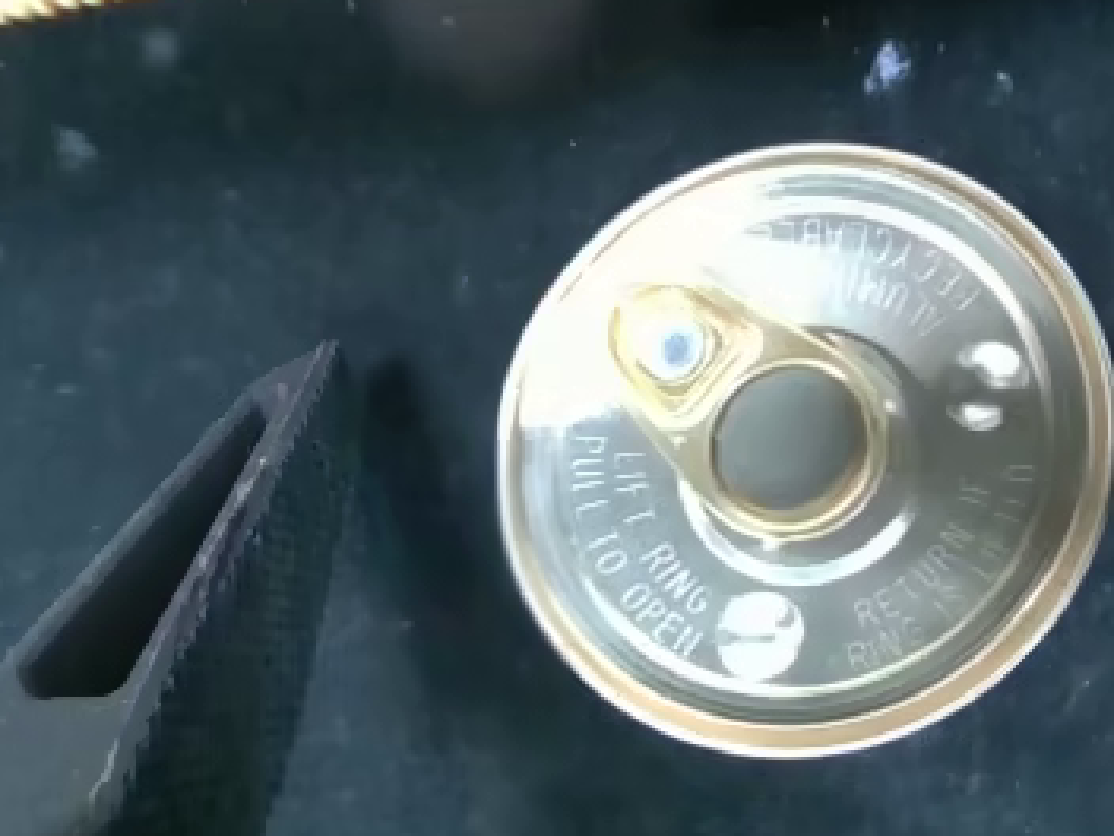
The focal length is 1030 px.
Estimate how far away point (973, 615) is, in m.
0.107
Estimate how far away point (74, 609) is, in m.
0.081
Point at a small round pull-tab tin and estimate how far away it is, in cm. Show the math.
Position in the image: (805, 451)
Edges: (501, 451), (1109, 451)
Size in pixels = 1109 - 501 = 608 px
Actual size ≈ 6.0 cm
Distance from the camera = focal length · actual size / size in pixels = 1030 · 6.0 / 608 = 10.2 cm
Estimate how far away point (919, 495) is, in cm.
10.3
